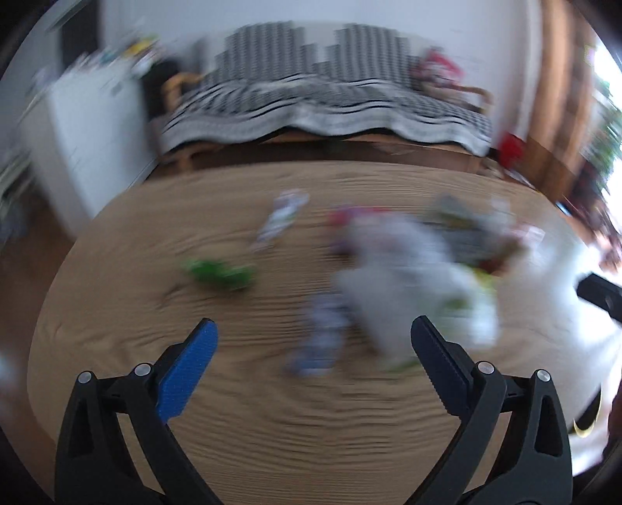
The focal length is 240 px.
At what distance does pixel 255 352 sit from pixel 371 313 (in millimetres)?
109

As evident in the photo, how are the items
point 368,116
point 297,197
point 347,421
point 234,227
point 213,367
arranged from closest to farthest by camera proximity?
point 347,421
point 213,367
point 234,227
point 297,197
point 368,116

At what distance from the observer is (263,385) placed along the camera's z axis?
7.01 inches

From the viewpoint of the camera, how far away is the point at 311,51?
3.506ft

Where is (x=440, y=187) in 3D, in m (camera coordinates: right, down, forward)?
(0.242, -0.120, 0.393)

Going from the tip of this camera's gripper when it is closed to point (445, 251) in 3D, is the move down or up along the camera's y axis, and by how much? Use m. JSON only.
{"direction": "up", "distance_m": 0.035}

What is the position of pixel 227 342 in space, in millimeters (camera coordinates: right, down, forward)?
(-79, 85, 204)

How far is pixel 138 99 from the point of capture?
39.71 inches

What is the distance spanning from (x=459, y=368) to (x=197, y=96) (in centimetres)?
129.6

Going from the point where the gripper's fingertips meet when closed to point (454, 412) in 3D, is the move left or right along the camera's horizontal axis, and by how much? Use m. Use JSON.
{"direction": "right", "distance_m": 0.049}

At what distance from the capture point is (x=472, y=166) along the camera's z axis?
1126 mm

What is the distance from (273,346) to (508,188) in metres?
0.62

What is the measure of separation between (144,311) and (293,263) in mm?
187

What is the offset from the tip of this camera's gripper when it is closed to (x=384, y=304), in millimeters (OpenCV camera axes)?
(58, 7, 49)

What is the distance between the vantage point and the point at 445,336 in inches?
5.92

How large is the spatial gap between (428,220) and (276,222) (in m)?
0.19

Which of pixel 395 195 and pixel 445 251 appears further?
pixel 395 195

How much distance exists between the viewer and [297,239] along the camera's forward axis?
29.6cm

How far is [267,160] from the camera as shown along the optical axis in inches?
54.10

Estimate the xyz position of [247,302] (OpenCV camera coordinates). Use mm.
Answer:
(-65, 52, 234)

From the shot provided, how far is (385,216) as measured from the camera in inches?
8.39

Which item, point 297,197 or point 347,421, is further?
point 297,197

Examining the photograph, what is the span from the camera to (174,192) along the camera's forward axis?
38.3 cm

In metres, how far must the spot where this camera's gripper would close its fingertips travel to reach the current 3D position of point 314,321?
0.07

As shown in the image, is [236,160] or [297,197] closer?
[297,197]

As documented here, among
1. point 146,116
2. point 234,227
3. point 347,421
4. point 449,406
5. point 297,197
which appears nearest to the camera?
point 449,406

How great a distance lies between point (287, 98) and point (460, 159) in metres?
1.49
